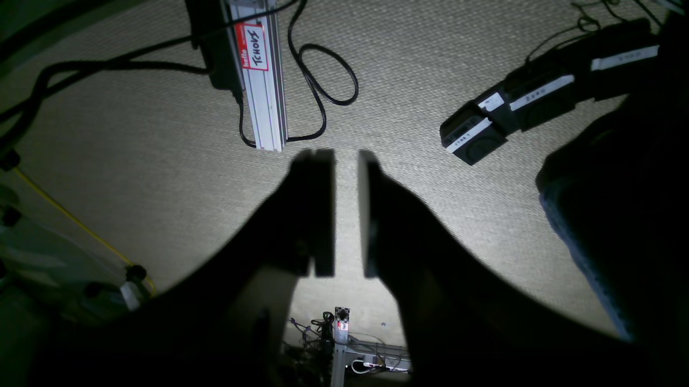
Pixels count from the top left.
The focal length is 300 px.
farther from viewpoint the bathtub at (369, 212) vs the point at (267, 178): not found
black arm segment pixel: (517, 113)
